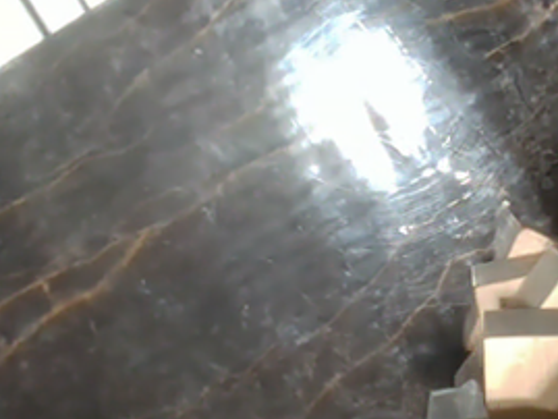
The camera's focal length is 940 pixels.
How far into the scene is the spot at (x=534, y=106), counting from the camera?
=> Close to 36.7 cm.
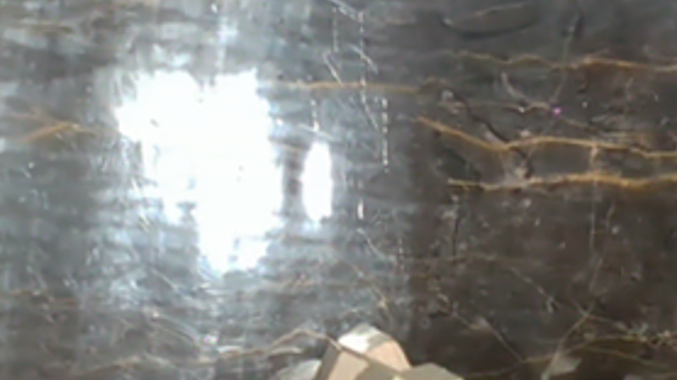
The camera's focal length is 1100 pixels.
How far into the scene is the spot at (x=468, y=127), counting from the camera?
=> Close to 45.0 cm.
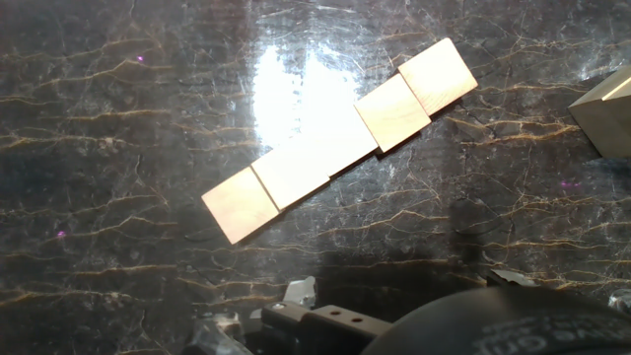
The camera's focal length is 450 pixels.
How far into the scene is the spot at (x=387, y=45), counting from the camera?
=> Close to 42.2 cm.
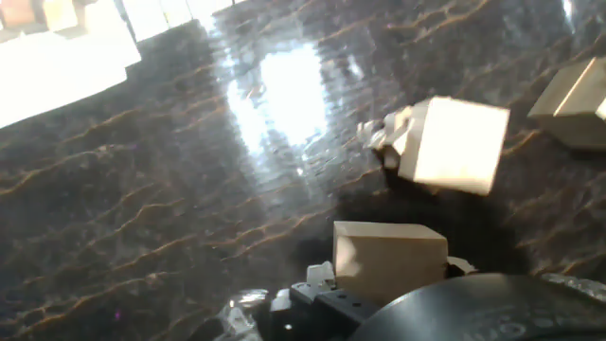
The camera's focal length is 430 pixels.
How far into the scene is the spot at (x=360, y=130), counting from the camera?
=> Close to 46.6 cm.
